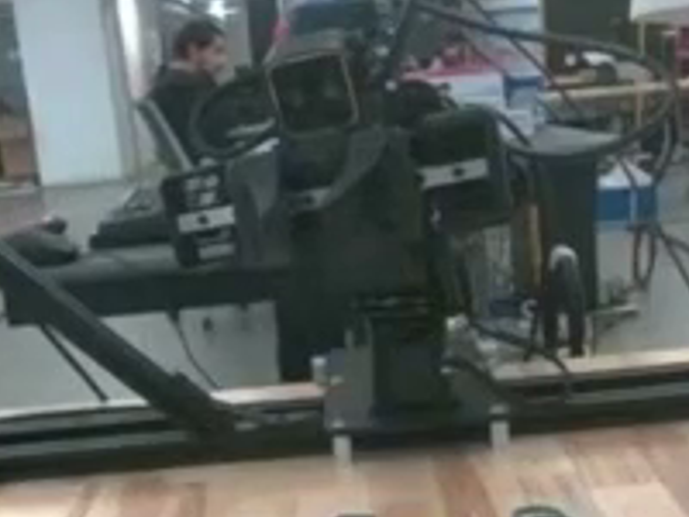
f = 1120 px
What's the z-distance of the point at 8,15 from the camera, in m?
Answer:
Roughly 4.790 metres.
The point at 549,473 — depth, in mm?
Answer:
Looks like 685 millimetres.
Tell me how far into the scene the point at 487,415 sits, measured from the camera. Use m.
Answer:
Somewhere near 0.751 metres.
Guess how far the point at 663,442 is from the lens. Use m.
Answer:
0.720 metres.
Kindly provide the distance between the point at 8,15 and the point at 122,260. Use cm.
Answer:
It comes to 387.2 centimetres.
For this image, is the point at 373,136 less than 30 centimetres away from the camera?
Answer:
No.
